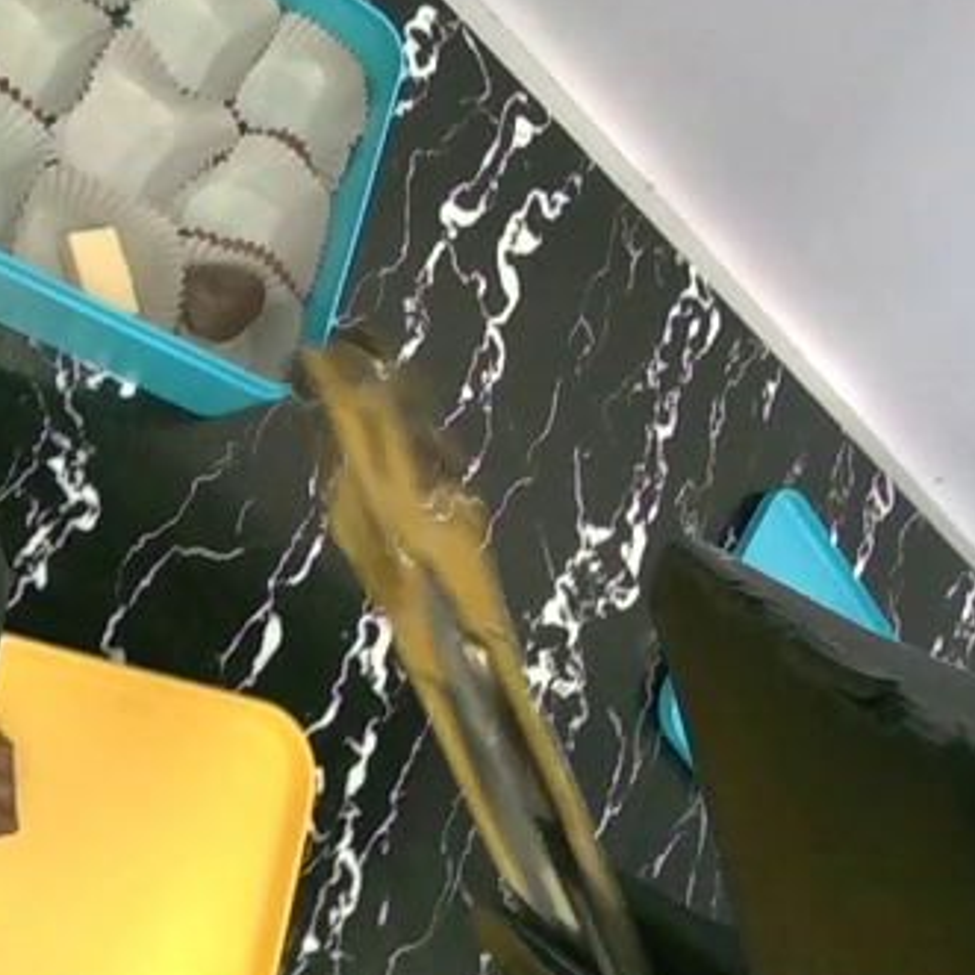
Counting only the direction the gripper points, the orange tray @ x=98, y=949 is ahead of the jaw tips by four centimetres.
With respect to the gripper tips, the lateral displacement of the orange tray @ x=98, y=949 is nine centimetres to the left.
